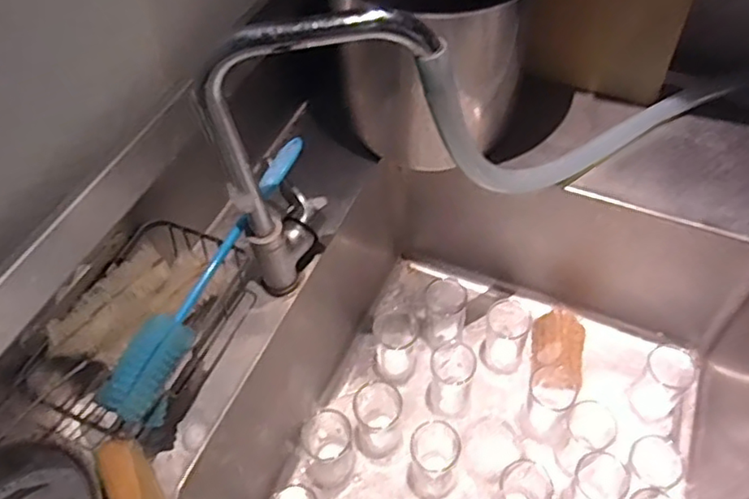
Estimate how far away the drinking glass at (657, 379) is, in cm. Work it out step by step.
Opposite edges: (684, 350), (637, 416)
Actual size parallel to the image plane ≈ 11.2 cm
Size in pixels = sqrt((684 - 637)^2 + (416 - 350)^2) = 81 px
Focal length ≈ 600 px
Distance = focal length * actual size / size in pixels = 600 * 11.2 / 81 = 83.0 cm
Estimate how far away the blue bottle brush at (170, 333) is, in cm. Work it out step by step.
Opposite edges: (302, 139), (122, 420)
Actual size parallel to the image plane ≈ 32.8 cm
Size in pixels = sqrt((302 - 122)^2 + (420 - 139)^2) = 334 px
Distance = focal length * actual size / size in pixels = 600 * 32.8 / 334 = 58.9 cm
